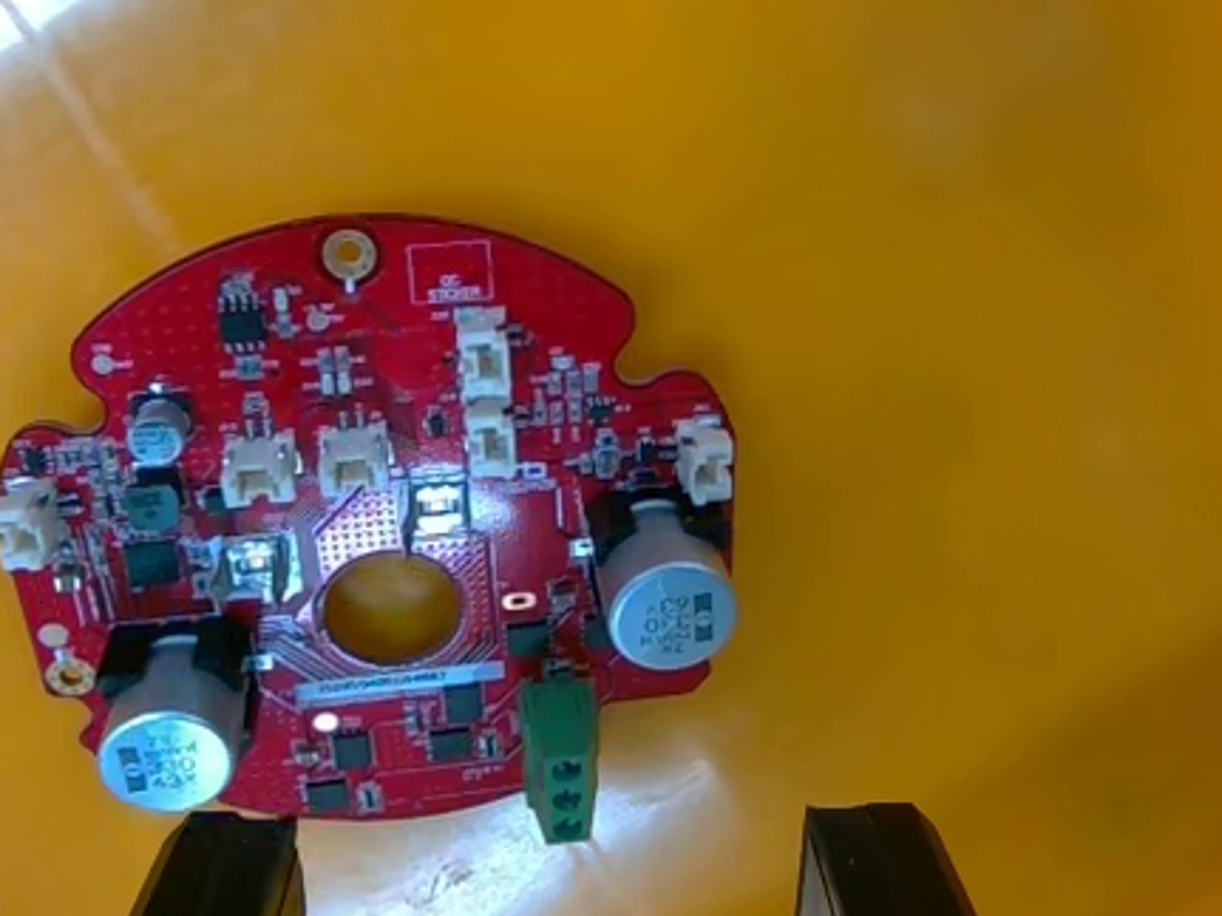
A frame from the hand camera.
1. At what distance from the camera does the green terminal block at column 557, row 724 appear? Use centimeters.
14.6 centimeters
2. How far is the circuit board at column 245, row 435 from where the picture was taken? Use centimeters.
13.2 centimeters
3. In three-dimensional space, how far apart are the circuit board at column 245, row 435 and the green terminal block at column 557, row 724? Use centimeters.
5.6 centimeters
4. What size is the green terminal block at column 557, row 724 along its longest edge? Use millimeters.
21 millimeters
